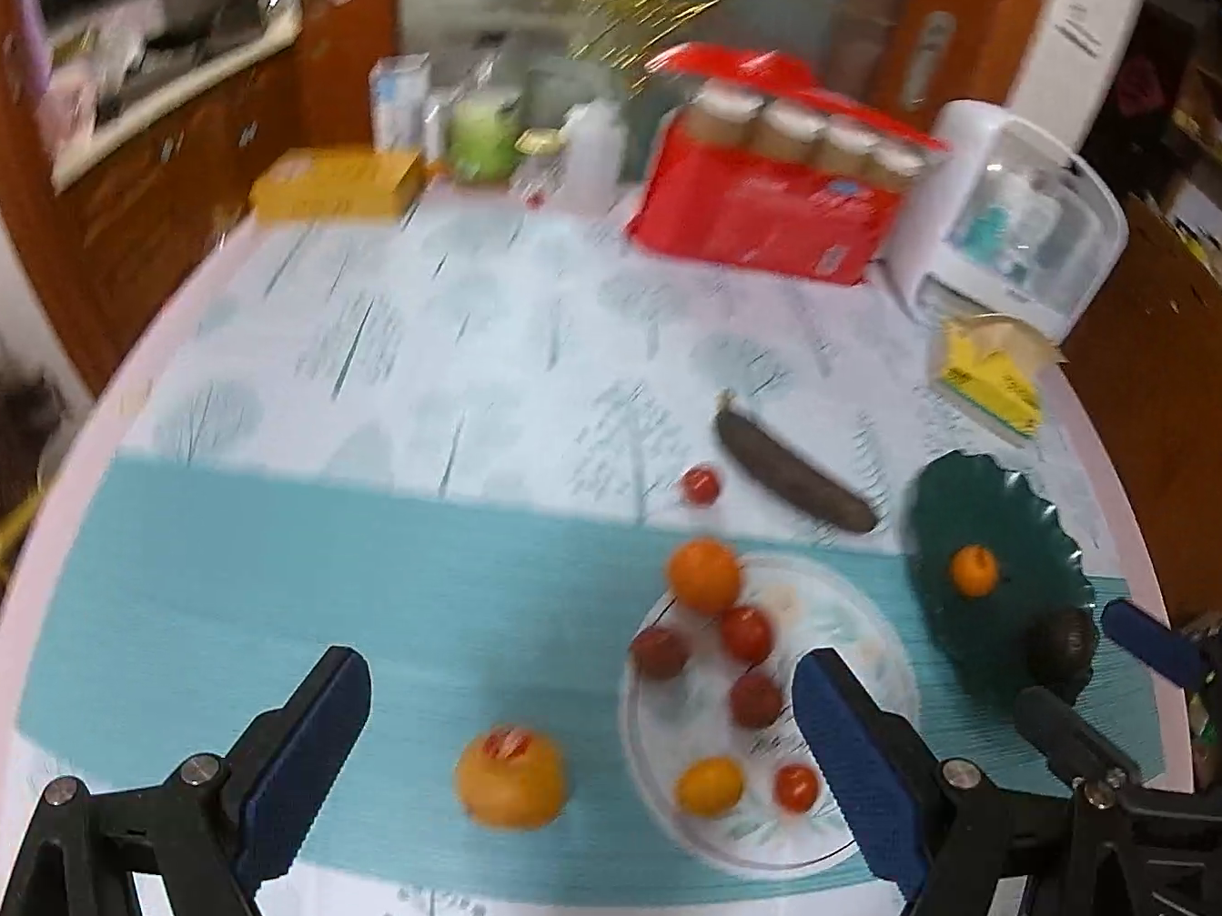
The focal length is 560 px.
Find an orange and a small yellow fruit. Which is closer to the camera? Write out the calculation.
Orange: pixel (706, 577), depth ≈ 29.7 cm
Small yellow fruit: pixel (711, 786), depth ≈ 24.0 cm
Depths: 24.0 < 29.7
Closer: small yellow fruit
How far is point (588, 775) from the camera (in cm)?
26.1
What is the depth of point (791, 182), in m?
0.43
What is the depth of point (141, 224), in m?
0.95
